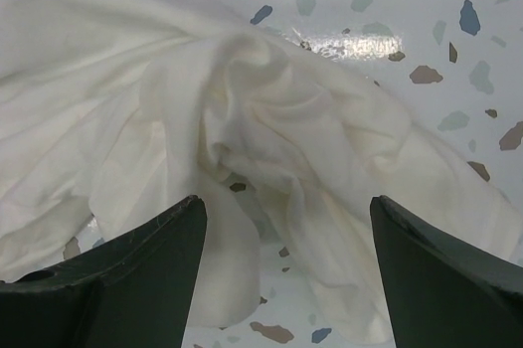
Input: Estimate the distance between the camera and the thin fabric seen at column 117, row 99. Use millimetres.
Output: 176 mm
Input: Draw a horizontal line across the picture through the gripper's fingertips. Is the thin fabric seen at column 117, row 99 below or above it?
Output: above
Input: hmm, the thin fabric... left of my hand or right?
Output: left
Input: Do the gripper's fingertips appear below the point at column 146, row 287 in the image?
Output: no
